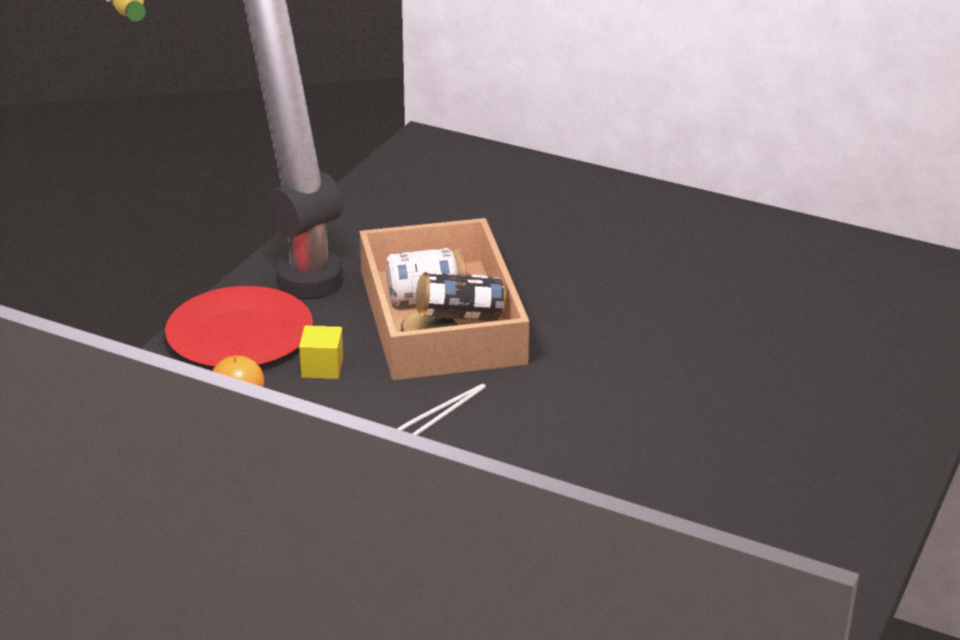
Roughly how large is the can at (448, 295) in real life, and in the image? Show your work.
Actual size ≈ 13.1 cm
Edge pixels: (416, 293), (505, 300)
Size in pixels = √((505 − 416)² + (300 − 293)²) = 89 px
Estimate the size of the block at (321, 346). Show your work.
Actual size ≈ 7.2 cm
Edge pixels: (321, 327), (321, 377)
Size in pixels = 377 − 327 = 50 px
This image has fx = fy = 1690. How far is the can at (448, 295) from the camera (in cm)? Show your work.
Distance from the camera = focal length × actual size ÷ size in pixels = 1690 × 13.1 ÷ 89 = 248.8 cm
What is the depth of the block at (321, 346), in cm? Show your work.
Distance from the camera = focal length × actual size ÷ size in pixels = 1690 × 7.2 ÷ 50 = 243.4 cm
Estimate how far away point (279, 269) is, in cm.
261.5
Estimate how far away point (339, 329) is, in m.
2.443
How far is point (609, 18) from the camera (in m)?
2.821
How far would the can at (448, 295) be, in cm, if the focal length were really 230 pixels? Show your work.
Distance from the camera = focal length × actual size ÷ size in pixels = 230 × 13.1 ÷ 89 = 33.9 cm
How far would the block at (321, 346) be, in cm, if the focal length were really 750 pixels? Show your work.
Distance from the camera = focal length × actual size ÷ size in pixels = 750 × 7.2 ÷ 50 = 108.0 cm
